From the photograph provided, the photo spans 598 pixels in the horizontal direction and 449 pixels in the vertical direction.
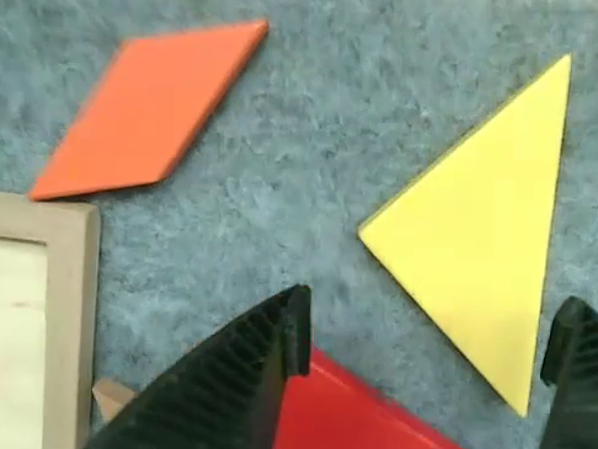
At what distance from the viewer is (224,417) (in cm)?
8.9

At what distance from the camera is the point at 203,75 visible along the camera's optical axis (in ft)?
0.452

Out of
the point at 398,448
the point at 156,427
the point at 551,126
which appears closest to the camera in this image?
the point at 156,427

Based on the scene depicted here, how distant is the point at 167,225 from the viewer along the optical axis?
15.6 cm

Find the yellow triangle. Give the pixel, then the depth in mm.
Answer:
(481, 260), 141 mm

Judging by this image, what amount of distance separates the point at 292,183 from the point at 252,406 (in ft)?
0.233

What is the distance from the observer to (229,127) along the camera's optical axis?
0.149 m

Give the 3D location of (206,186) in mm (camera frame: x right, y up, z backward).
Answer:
(-25, 10, -153)

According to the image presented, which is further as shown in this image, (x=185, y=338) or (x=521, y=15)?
(x=185, y=338)

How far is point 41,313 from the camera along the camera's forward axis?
15.9 centimetres

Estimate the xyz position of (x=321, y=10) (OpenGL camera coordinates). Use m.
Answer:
(0.006, 0.055, -0.140)

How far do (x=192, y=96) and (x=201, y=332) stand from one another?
0.218 feet

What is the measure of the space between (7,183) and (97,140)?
3.4 cm

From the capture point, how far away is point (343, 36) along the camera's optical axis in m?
0.141

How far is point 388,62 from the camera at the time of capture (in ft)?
0.463

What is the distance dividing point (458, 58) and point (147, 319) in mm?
111

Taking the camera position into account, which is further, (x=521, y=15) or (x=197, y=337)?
(x=197, y=337)

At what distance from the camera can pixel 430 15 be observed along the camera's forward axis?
0.451 ft
